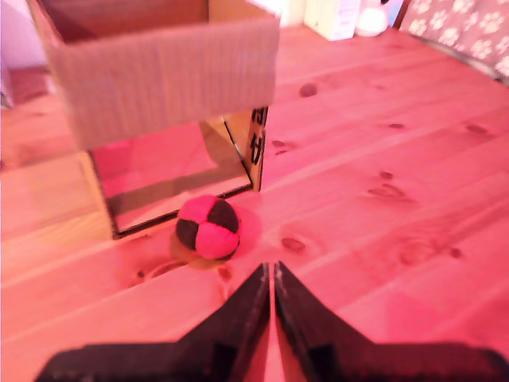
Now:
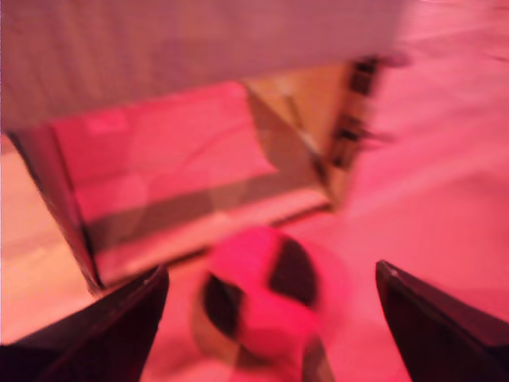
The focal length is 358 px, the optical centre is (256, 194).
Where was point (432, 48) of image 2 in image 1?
[333, 80]
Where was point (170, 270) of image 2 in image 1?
[158, 224]
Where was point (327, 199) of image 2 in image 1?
[248, 181]
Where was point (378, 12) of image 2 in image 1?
[254, 90]
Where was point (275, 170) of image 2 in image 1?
[219, 167]
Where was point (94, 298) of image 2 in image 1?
[114, 240]
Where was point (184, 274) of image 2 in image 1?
[165, 226]
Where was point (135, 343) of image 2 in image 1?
on the gripper
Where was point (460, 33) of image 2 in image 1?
[356, 68]
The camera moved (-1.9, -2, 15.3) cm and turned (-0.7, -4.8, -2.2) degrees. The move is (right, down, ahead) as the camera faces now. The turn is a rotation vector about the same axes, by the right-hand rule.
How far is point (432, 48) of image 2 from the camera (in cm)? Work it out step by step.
Match in image 1: (333, 80)
Lens distortion: small
Corrected for the turn = (333, 80) rotated by (0.7, 4.8, 2.2) degrees = (370, 76)
Parallax in x = 370 - 432 = -62 px
Pixels from centre = 370 - 256 = 114 px
Depth = (focal length × move right - pixels from centre × move ahead) / parallax = (358 × (-1.9) - 114 × 15.3) / (-62) = (-680.2 - 1744.2) / (-62) = -2424.4 / (-62) = 39.1 cm
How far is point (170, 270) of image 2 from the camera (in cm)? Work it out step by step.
Match in image 1: (158, 224)
Lens distortion: small
Corrected for the turn = (158, 224) rotated by (0.7, 4.8, 2.2) degrees = (189, 216)
Parallax in y = 216 - 270 = -54 px
Pixels from centre = 216 - 194 = 22 px
Depth = (focal length × move down - pixels from centre × move ahead) / parallax = (358 × (-2) - 22 × 15.3) / (-54) = (-716 - 336.6) / (-54) = -1052.6 / (-54) = 19.5 cm
